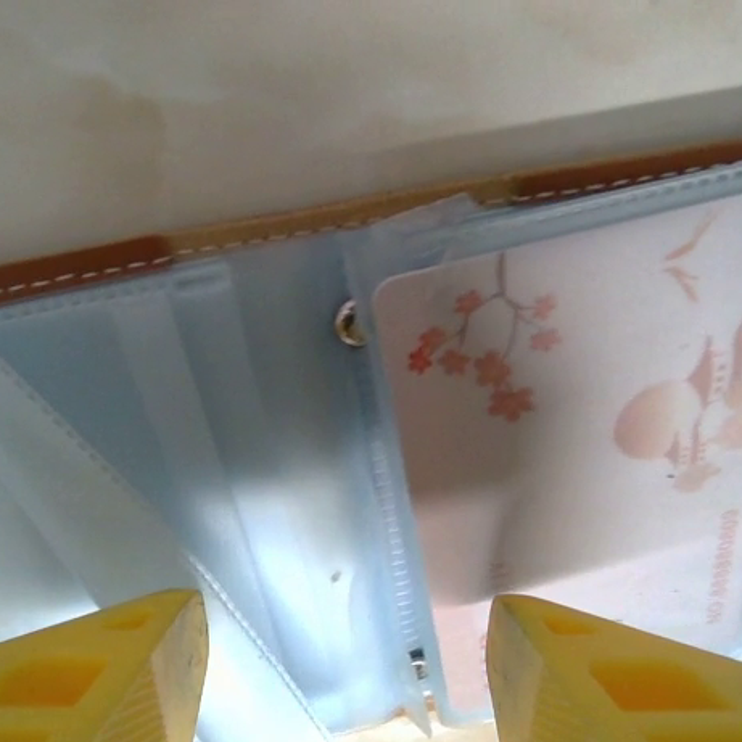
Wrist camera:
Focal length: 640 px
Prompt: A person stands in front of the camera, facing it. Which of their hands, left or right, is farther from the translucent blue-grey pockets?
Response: Left

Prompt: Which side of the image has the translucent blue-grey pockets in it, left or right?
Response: Left

